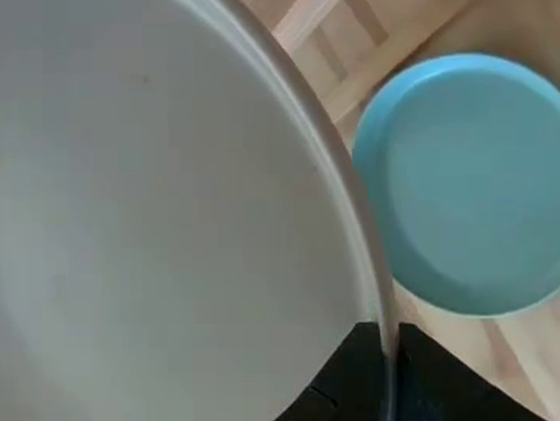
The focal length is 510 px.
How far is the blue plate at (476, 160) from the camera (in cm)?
35.6
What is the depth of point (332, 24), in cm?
39.3
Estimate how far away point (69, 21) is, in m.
0.119
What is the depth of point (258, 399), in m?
0.137
